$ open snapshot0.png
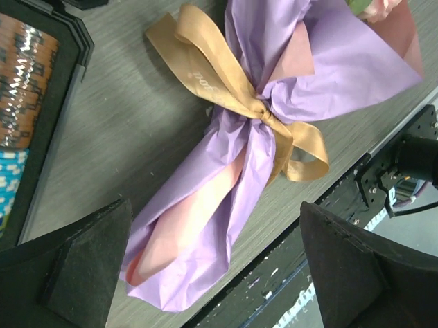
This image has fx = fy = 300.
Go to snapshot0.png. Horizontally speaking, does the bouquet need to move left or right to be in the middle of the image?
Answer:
Left
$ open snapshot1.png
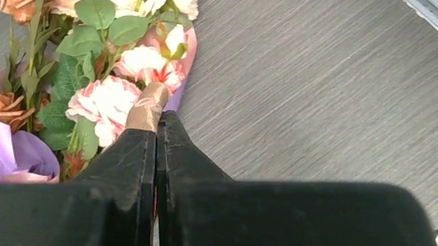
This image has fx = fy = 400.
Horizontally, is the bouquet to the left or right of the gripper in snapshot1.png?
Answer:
Left
